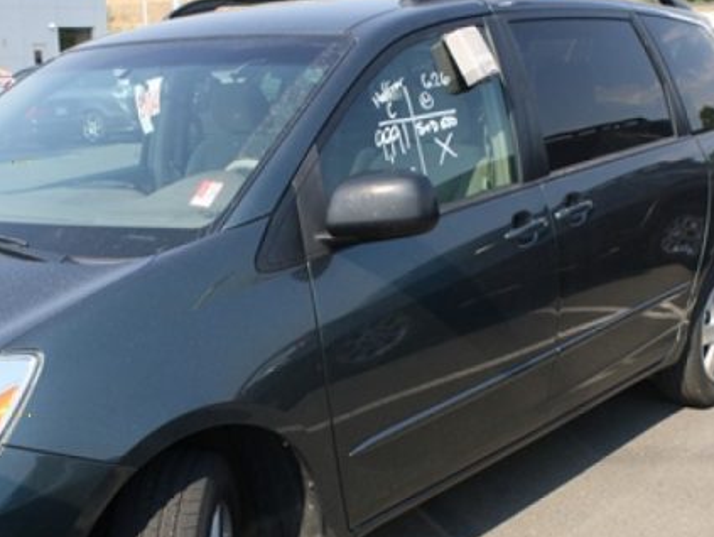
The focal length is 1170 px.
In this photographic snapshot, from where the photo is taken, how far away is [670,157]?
4977 millimetres

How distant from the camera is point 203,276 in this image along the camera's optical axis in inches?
117

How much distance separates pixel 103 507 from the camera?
260 centimetres

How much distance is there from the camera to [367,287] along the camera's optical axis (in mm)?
3338

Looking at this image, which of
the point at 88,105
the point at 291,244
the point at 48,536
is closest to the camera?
the point at 48,536

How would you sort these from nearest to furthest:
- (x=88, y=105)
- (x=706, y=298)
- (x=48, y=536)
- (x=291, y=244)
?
(x=48, y=536) → (x=291, y=244) → (x=88, y=105) → (x=706, y=298)

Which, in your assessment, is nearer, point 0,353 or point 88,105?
point 0,353

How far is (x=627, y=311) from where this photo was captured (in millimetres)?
4637

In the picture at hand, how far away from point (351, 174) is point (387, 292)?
0.36 m

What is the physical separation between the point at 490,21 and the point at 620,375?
1.54 metres

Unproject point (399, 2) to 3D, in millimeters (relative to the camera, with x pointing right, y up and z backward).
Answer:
(142, 898, -4030)

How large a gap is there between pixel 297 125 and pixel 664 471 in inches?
93.9

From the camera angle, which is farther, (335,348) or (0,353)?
(335,348)

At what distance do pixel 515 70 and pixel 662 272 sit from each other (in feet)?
4.03

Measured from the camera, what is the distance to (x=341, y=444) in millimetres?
3240

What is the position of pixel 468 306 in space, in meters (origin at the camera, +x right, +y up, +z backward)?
(0.35, -0.12, -3.71)

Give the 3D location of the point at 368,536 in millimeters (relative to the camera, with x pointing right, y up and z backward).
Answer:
(43, -973, -4229)

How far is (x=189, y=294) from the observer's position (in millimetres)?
2918

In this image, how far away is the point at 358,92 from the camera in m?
3.56

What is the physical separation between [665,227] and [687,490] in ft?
3.54

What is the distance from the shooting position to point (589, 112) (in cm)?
453

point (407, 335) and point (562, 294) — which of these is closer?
point (407, 335)

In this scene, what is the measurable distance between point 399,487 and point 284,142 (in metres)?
1.08
